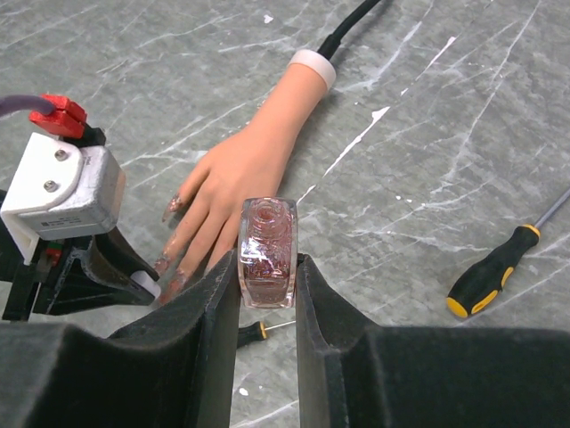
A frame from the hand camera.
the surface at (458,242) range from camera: 35 centimeters
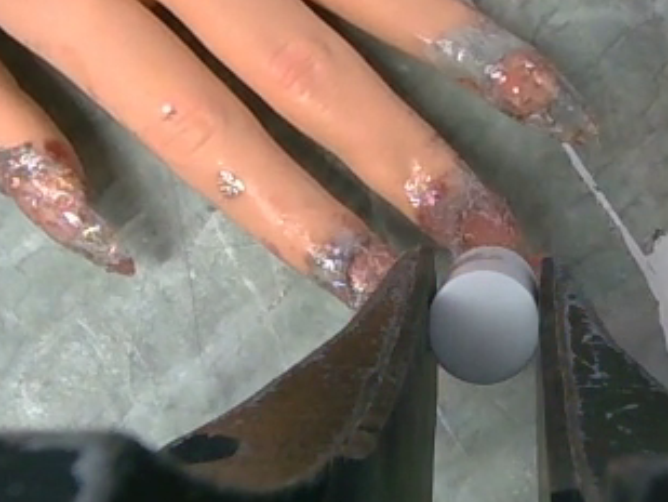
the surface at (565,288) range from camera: 12 centimeters
